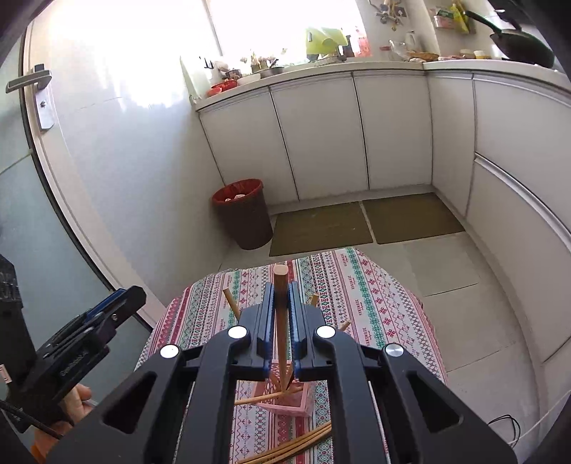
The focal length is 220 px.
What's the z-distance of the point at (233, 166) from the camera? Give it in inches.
45.7
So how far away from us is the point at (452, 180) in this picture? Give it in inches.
31.6
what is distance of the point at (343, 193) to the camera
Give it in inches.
47.1
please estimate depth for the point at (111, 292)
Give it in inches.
15.1
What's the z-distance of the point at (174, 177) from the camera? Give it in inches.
31.8
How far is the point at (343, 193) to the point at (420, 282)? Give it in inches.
26.5
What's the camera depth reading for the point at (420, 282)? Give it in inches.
27.6
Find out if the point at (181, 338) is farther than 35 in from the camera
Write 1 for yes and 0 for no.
0
